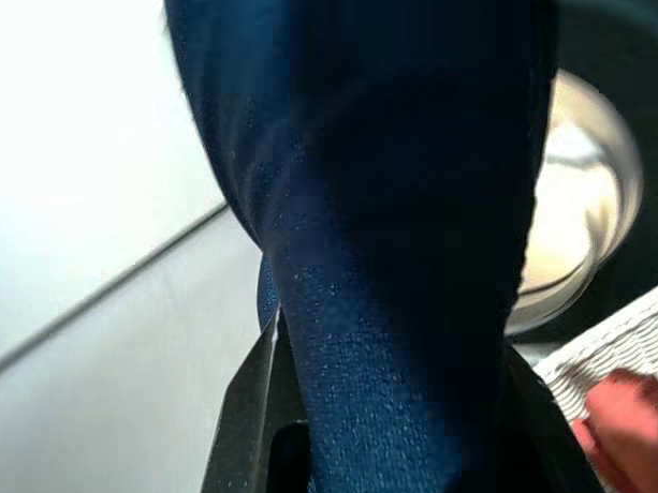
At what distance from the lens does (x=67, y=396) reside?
1.214 m

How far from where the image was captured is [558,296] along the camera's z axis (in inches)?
15.14

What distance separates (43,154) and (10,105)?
0.173 meters

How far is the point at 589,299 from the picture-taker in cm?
37.9

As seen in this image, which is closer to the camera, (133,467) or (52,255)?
(133,467)

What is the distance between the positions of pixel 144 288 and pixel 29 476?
2.237ft

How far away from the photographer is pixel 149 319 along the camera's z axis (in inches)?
53.62

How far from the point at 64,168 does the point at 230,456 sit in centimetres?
170.2

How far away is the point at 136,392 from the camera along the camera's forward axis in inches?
43.27

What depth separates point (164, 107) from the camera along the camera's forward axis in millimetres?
1570

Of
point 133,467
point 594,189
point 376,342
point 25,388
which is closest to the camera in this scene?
point 376,342

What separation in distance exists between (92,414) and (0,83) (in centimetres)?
107.1

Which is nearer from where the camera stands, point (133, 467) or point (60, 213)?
point (133, 467)

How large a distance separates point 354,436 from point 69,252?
1.787 metres

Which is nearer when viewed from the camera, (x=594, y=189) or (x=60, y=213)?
(x=594, y=189)

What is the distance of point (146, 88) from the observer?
1.517m

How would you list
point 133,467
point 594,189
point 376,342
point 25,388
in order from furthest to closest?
point 25,388 > point 133,467 > point 594,189 > point 376,342

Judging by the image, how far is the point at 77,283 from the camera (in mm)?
1606

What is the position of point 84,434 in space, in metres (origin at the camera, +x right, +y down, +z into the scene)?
(-0.631, 0.486, 1.055)

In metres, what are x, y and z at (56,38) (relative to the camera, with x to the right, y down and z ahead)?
(-0.881, -0.676, 1.336)

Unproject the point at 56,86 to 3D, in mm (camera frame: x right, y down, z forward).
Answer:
(-909, -536, 1377)

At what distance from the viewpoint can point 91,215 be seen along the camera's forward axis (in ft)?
5.112

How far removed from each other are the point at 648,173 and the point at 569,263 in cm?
9.2
